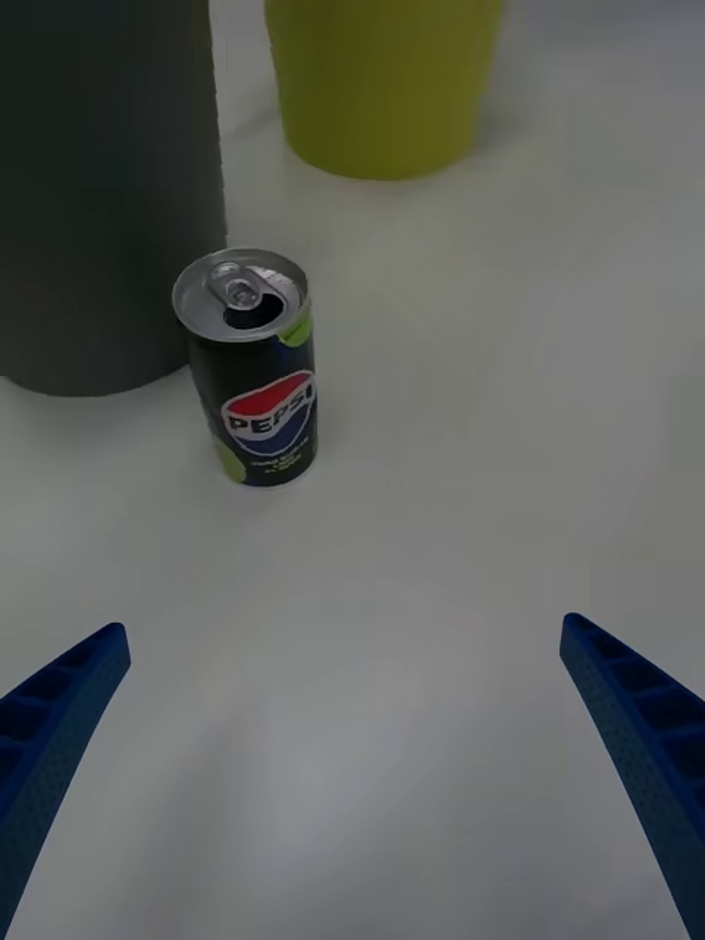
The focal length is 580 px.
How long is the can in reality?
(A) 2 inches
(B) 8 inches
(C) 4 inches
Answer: C
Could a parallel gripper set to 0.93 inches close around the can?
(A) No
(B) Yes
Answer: A
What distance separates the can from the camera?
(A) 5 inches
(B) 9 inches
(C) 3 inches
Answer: B
